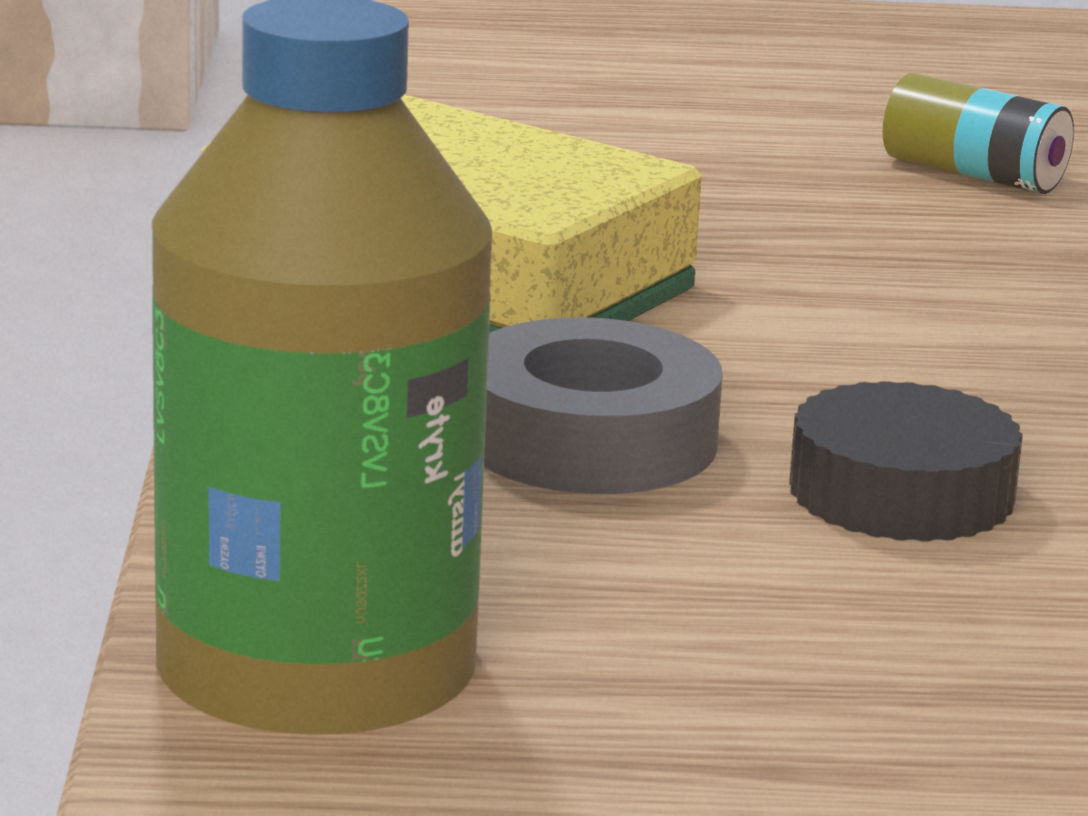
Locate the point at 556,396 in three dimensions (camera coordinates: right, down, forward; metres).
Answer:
(0.003, -0.003, 0.671)

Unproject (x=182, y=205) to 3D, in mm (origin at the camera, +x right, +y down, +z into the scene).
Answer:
(-66, -37, 545)

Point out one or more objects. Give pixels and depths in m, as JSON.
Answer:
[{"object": "battery", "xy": [978, 132], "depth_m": 0.870}]

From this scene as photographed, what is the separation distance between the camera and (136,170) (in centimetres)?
294.5

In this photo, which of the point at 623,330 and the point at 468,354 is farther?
the point at 623,330

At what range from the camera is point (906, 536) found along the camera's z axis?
65.3 centimetres

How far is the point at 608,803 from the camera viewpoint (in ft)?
1.79

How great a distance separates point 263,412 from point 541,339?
0.17m

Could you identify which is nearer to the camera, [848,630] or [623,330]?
[848,630]

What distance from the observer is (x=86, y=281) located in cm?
266.1

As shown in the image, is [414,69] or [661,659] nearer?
[661,659]

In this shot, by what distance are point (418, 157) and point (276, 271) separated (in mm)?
35

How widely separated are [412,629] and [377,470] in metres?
0.04

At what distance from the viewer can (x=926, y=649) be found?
0.61 m

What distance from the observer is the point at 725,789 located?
55.2cm

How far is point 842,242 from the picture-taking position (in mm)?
830

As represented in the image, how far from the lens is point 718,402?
68.5 centimetres

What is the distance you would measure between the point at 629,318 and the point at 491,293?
44 mm
